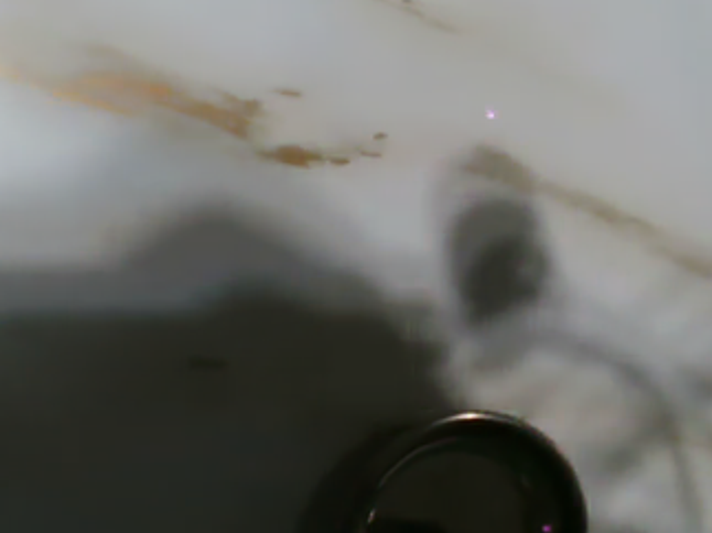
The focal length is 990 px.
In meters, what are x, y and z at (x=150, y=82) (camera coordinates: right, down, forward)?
(-0.040, -0.036, 0.194)

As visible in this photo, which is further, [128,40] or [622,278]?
[622,278]

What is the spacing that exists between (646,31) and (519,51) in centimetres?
3.3

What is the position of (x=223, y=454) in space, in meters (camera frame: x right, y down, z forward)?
(-0.028, 0.040, 0.206)

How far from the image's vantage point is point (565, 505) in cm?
22.2

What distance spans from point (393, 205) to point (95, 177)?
0.064 m

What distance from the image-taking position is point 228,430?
0.675ft

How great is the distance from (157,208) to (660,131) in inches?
4.72

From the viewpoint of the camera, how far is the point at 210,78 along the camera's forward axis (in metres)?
0.199

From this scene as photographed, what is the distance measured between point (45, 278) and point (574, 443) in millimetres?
129

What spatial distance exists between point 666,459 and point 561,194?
7.2 cm

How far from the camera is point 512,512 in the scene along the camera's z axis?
220 mm

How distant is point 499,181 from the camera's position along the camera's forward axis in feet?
0.745

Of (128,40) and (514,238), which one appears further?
(514,238)

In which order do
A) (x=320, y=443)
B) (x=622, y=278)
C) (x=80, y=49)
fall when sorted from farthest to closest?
(x=622, y=278) > (x=320, y=443) > (x=80, y=49)

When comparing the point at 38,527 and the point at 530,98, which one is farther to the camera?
the point at 530,98

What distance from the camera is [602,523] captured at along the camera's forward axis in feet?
0.809

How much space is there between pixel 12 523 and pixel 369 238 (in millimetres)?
94

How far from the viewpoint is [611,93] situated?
0.237 m

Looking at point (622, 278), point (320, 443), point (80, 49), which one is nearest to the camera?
point (80, 49)

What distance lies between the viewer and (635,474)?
0.249 meters

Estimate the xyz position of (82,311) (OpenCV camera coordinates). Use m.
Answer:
(-0.054, 0.009, 0.192)

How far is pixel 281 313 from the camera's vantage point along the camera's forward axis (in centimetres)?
20.9
